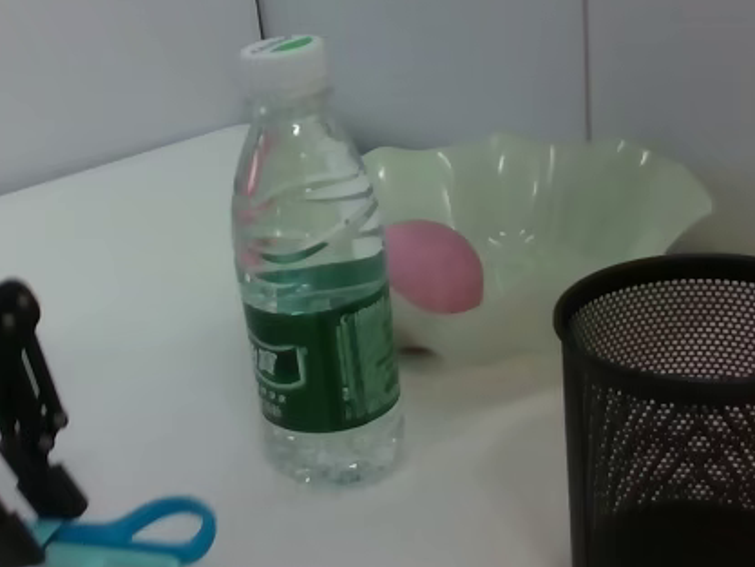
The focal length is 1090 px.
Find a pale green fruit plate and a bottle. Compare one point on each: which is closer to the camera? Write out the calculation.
Pale green fruit plate: at (551, 214), depth ≈ 62.6 cm
Bottle: at (305, 212), depth ≈ 40.5 cm
Compare the depths: 40.5 < 62.6
Answer: bottle
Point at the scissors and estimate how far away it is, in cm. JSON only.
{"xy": [84, 553], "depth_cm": 37.7}
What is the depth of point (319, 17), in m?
0.859
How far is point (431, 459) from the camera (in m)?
0.457
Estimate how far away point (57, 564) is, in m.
0.379
